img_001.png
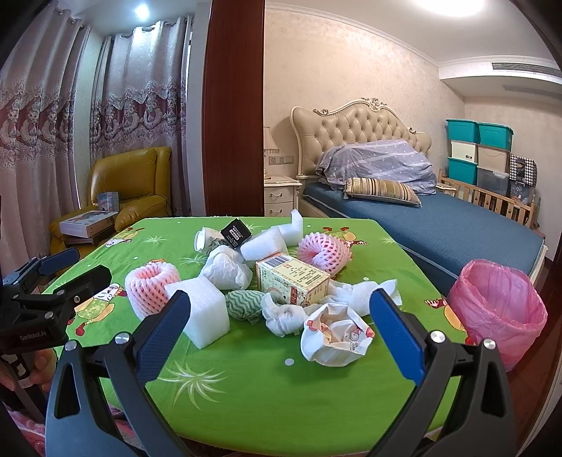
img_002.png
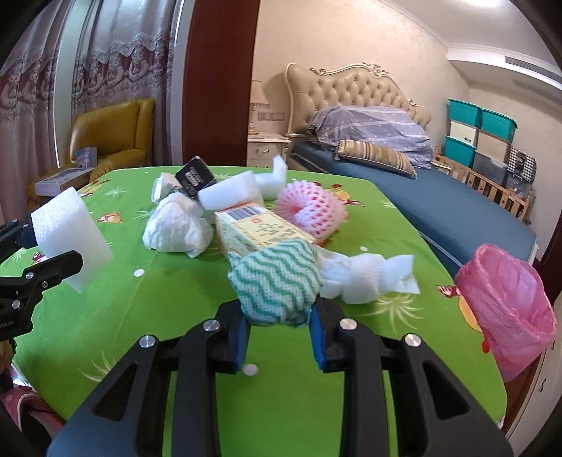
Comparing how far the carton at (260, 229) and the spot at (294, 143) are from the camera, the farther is the spot at (294, 143).
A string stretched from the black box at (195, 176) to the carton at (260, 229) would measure 4.4 in.
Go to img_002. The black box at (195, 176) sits 9.4 in from the camera.
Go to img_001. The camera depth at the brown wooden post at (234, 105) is 31.7 in.
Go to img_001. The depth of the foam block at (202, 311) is 8.0 in.
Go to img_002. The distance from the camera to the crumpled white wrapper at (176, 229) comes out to 8.1 in.
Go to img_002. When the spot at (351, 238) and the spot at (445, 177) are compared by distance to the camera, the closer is the spot at (351, 238).
